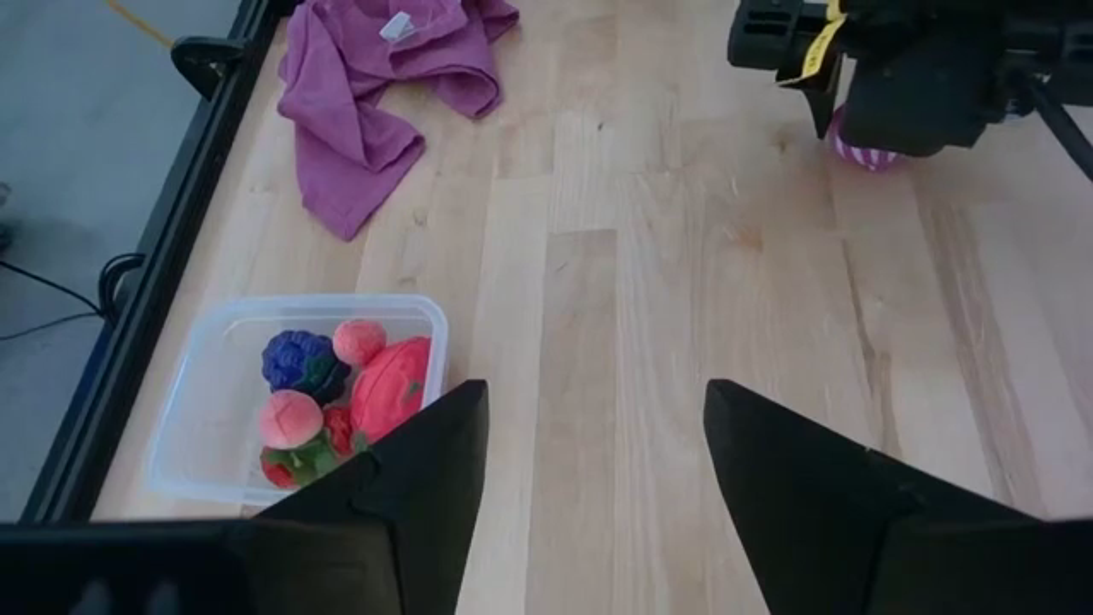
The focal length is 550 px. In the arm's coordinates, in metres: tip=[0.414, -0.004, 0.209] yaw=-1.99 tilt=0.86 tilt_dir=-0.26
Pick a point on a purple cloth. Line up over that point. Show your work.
Purple cloth: at (359, 146)
Going straight down, the gripper lands at: (646, 536)
Error right in the image: about -0.200 m
Error up in the image: about 0.290 m
Image right, in the arm's axes = (cos(yaw), sin(yaw)) = (cos(-1.99), sin(-1.99)) = (-0.407, -0.913)
Image up, in the arm's axes = (-sin(yaw), cos(yaw)) = (0.913, -0.407)
Move = error right * image right + error up * image up = -0.200 * (-0.407, -0.913) + 0.290 * (0.913, -0.407) = (0.346, 0.065) m
New position = tip + move = (0.414, -0.004) + (0.346, 0.065) = (0.760, 0.061) m
Length of the move = sqrt(0.346^2 + 0.065^2) = 0.352 m
Already lined up (within 0.02 m)? 0.352 >= 0.02, so no
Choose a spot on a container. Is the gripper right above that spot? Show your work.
Container: at (207, 445)
Going straight down, the gripper lands at: (646, 536)
Error right in the image: about -0.265 m
Error up in the image: about 0.055 m
Image right, in the arm's axes = (cos(yaw), sin(yaw)) = (cos(-1.99), sin(-1.99)) = (-0.407, -0.913)
Image up, in the arm's axes = (-sin(yaw), cos(yaw)) = (0.913, -0.407)
Move = error right * image right + error up * image up = -0.265 * (-0.407, -0.913) + 0.055 * (0.913, -0.407) = (0.158, 0.220) m
New position = tip + move = (0.414, -0.004) + (0.158, 0.220) = (0.572, 0.216) m
Length of the move = sqrt(0.158^2 + 0.220^2) = 0.271 m
Lined up (within 0.02 m)? 0.271 >= 0.02, so no
